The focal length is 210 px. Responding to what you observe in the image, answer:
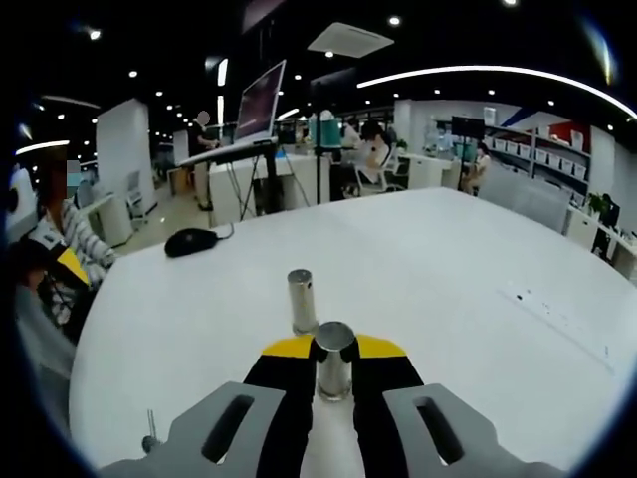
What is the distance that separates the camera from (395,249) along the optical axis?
0.329 metres

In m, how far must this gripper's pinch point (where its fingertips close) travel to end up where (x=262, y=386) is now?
0.074

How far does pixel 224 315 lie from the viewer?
0.200 m

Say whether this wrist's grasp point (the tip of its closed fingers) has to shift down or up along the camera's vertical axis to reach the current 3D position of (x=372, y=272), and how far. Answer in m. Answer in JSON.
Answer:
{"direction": "up", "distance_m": 0.024}

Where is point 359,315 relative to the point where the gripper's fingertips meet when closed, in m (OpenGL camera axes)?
(0.027, -0.011, -0.080)

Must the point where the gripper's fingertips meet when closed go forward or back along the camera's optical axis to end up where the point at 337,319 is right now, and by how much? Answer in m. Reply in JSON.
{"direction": "forward", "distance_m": 0.077}

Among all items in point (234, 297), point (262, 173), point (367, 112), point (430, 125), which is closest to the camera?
point (234, 297)

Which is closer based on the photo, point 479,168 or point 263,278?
point 263,278

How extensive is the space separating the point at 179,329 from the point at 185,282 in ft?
0.303

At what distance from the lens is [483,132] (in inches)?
92.98

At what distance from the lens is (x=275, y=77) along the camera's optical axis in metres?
0.441

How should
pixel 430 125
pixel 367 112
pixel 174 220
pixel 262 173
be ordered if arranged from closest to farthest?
pixel 262 173, pixel 174 220, pixel 430 125, pixel 367 112

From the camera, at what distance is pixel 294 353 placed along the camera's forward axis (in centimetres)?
8.4

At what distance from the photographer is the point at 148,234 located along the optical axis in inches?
88.15

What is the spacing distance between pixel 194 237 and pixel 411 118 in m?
6.263

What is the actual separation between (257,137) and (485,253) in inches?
24.68

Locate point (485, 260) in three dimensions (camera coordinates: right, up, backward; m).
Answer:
(0.266, -0.029, -0.288)

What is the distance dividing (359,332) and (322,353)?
10.0cm

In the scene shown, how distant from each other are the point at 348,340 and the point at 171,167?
602.2 cm

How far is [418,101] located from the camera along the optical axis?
449.7cm

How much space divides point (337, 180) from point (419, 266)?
2.088 meters

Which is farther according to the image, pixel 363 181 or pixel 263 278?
pixel 363 181

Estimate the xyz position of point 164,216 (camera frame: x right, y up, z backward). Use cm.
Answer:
(-293.2, 48.1, -291.5)

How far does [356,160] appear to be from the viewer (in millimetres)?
2067

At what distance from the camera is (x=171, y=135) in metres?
3.738

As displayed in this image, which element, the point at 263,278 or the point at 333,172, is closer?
the point at 263,278

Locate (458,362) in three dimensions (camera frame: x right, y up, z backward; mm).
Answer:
(115, -106, -140)
